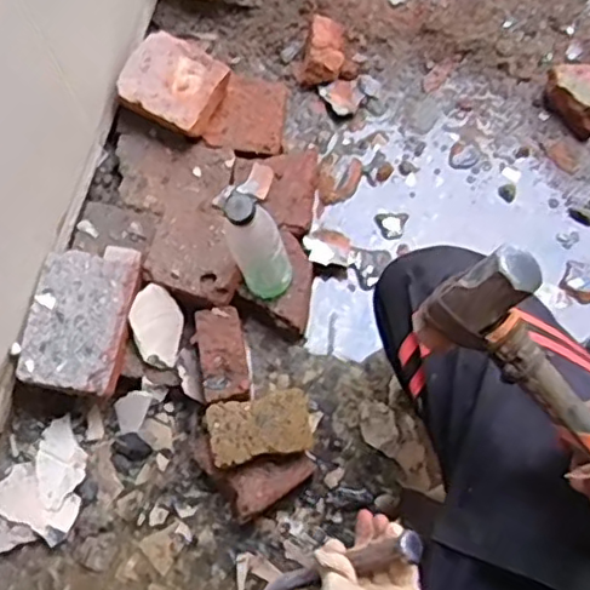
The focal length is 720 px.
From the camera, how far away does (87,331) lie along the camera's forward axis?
31.30 inches

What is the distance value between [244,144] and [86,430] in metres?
0.406

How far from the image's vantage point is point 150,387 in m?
0.827

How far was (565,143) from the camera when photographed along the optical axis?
948 mm

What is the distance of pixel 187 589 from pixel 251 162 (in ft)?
1.682

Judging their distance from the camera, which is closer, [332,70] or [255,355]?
[255,355]

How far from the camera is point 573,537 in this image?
53.2 cm

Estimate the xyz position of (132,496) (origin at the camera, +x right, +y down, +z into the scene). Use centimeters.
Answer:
(-18.7, 23.2, 82.5)

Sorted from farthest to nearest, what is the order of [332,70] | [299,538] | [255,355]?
[332,70] > [255,355] > [299,538]

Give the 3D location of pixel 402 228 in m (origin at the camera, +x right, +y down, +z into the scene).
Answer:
(0.139, -0.086, 0.922)

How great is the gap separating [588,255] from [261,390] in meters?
0.439

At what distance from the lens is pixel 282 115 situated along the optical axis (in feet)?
3.042

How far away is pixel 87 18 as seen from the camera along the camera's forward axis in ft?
3.082

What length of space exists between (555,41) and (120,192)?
61.9 centimetres

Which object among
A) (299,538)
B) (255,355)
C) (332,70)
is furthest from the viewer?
(332,70)

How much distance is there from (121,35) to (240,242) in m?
0.403

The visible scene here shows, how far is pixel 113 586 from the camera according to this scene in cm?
79.3

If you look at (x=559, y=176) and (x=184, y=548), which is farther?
(x=559, y=176)

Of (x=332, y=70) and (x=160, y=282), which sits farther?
(x=332, y=70)

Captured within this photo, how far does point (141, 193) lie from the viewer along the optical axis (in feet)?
2.973

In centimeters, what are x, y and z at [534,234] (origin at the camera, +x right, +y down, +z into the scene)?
(30.3, -7.7, 91.1)

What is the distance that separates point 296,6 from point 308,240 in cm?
35.1

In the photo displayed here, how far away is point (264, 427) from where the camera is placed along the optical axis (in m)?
0.774
